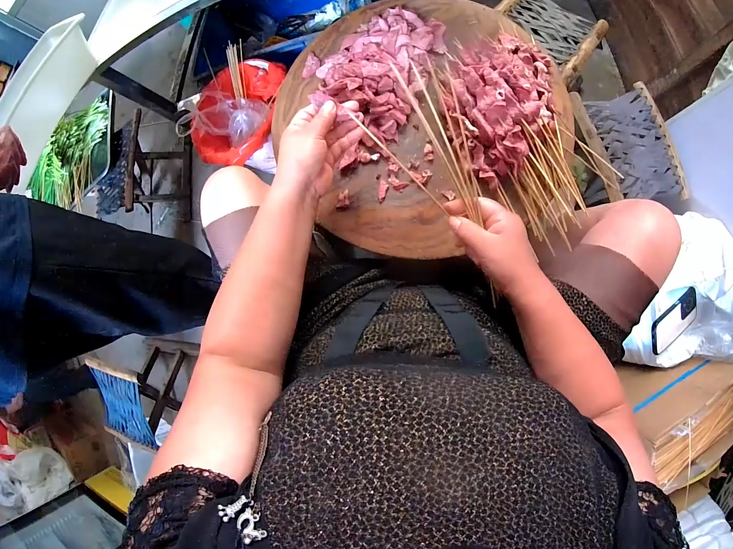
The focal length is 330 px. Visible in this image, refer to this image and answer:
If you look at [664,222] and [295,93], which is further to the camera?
[295,93]

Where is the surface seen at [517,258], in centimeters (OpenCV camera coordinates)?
(15.6, -1.6, 31.0)

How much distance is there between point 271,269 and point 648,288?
0.434 metres

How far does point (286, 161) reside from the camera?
12.92 inches

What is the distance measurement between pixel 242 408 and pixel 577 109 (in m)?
0.706

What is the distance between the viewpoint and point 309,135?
336mm

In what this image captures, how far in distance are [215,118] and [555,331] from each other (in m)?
0.790

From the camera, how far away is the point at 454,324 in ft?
1.072

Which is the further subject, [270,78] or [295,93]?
[270,78]

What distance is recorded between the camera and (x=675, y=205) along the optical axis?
441mm

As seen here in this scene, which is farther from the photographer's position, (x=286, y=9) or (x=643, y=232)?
(x=286, y=9)

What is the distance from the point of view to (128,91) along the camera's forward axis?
2.083 ft

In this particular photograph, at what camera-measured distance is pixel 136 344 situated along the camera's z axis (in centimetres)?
92.3

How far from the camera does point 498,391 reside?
215mm

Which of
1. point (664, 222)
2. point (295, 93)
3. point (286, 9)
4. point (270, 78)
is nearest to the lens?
point (664, 222)

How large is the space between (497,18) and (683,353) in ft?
2.467

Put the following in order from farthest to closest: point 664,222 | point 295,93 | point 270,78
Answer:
point 270,78 → point 295,93 → point 664,222

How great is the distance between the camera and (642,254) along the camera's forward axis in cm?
27.9

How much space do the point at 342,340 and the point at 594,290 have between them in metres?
0.297

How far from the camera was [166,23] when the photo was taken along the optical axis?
35.3cm

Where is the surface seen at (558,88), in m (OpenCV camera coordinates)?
(0.290, -0.287, 0.375)

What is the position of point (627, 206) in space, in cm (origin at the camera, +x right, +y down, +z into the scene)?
(33.7, -8.6, 31.7)

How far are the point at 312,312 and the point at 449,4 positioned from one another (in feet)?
1.815
